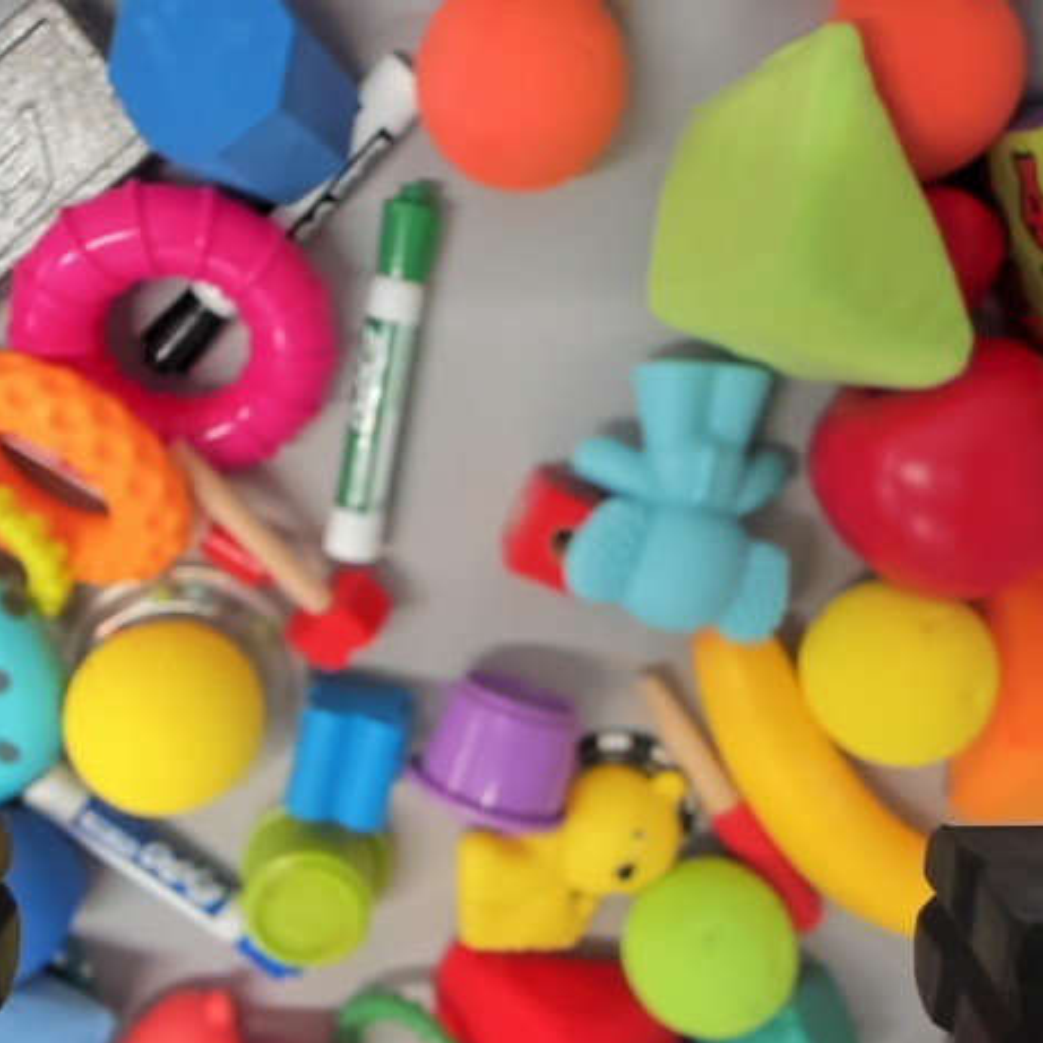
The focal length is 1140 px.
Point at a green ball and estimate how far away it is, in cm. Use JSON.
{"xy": [709, 944], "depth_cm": 39.1}
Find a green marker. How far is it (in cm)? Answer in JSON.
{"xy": [412, 225], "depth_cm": 35.4}
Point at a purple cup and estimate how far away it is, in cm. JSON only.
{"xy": [498, 759], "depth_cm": 37.9}
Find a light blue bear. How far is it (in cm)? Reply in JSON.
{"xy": [664, 548], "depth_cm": 35.9}
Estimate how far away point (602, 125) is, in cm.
32.2
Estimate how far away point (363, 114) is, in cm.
34.4
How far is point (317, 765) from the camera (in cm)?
39.1
